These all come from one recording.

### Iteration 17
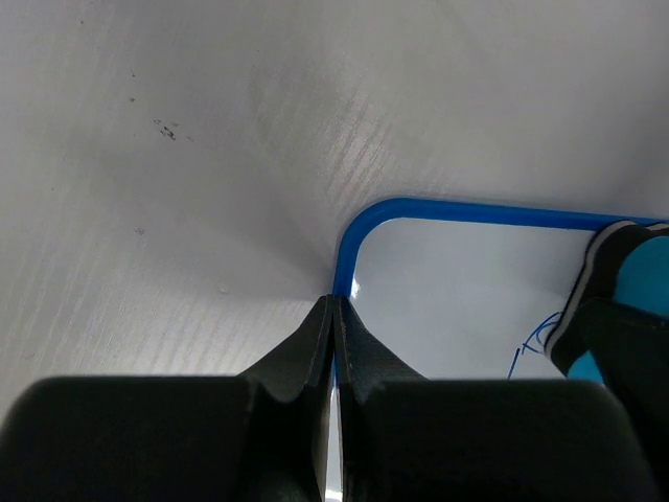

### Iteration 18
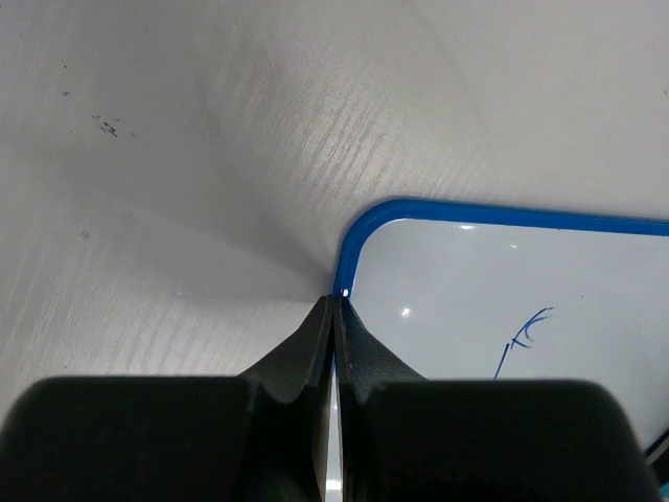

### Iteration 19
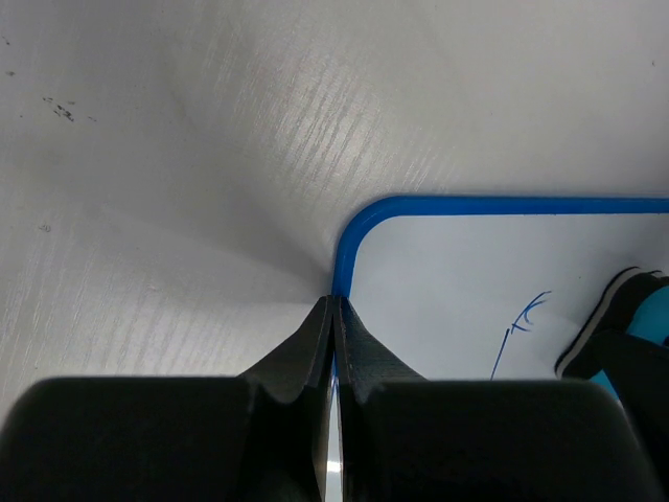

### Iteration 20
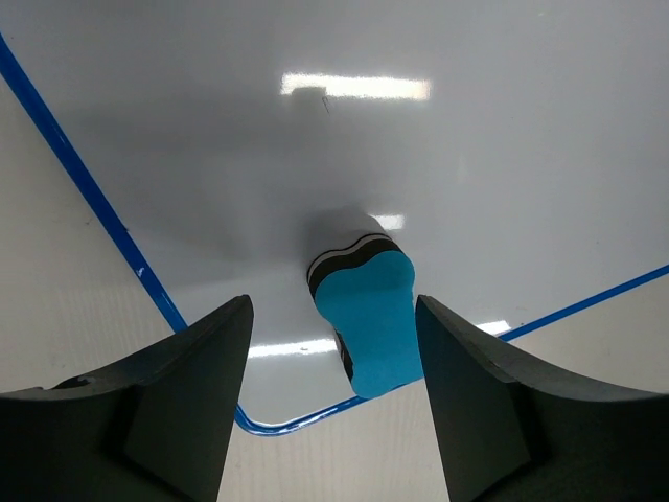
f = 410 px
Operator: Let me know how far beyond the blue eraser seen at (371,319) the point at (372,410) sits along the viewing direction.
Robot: Around 2.1 inches deeper.
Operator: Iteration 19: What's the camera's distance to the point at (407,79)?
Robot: It's 4.8 inches away.
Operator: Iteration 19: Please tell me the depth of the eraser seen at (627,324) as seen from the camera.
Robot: The depth is 7.4 inches.
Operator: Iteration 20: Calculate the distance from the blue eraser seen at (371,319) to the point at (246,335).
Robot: Just about 2.1 inches.
